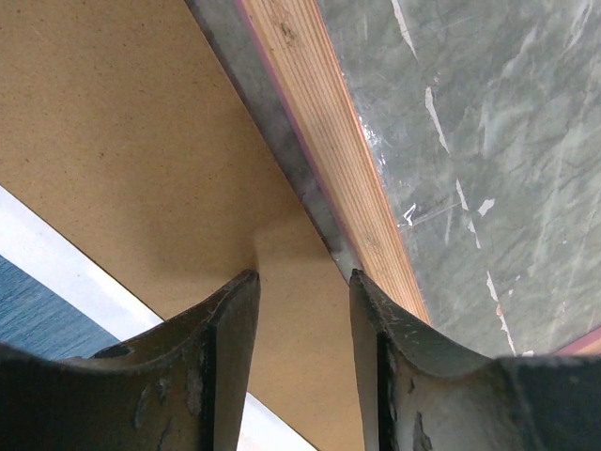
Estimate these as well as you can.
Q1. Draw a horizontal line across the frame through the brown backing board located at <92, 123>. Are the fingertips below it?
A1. Yes.

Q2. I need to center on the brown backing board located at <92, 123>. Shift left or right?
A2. Should be left.

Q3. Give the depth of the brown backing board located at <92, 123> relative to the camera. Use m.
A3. 0.112 meters or so.

